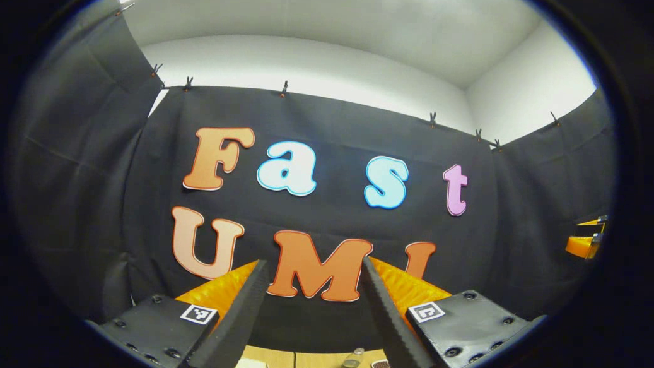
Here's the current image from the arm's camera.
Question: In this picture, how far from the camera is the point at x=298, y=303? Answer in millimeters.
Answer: 552

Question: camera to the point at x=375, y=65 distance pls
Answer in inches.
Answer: 45.7

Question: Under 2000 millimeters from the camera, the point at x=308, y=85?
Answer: yes

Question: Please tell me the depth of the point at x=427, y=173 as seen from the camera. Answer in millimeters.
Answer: 707

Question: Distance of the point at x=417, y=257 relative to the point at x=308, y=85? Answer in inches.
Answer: 43.3

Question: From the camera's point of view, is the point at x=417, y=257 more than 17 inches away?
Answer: yes

